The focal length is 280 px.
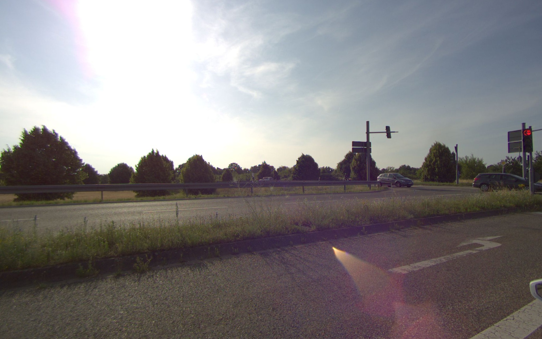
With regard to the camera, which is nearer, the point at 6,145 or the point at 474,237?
the point at 474,237

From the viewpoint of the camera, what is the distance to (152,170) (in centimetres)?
3066

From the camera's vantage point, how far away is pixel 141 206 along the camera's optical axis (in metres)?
10.7

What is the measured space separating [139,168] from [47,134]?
10.0 metres

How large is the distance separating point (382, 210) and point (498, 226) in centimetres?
306

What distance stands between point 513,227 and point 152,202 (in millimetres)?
12092

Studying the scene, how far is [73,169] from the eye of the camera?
68.4ft

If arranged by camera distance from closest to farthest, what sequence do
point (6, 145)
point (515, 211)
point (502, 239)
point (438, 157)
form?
point (502, 239)
point (515, 211)
point (6, 145)
point (438, 157)

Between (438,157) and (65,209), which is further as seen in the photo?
(438,157)

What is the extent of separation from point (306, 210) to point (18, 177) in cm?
2060

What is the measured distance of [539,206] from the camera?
11.8 m

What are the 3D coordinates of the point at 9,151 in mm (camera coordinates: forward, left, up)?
(17690, 16426, 1087)

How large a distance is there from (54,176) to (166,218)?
54.7 feet

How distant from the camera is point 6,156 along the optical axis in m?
18.0

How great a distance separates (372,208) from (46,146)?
886 inches

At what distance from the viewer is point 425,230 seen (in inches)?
277

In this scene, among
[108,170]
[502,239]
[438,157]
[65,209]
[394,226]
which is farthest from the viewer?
[108,170]

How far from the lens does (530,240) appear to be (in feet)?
19.9

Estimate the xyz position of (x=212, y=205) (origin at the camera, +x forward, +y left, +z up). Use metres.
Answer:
(10.84, 2.28, -1.34)

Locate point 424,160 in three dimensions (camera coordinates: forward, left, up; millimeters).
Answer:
(53655, -29619, 1588)

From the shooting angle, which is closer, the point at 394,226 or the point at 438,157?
the point at 394,226

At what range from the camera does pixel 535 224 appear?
7920 mm

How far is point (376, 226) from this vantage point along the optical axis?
7109 mm
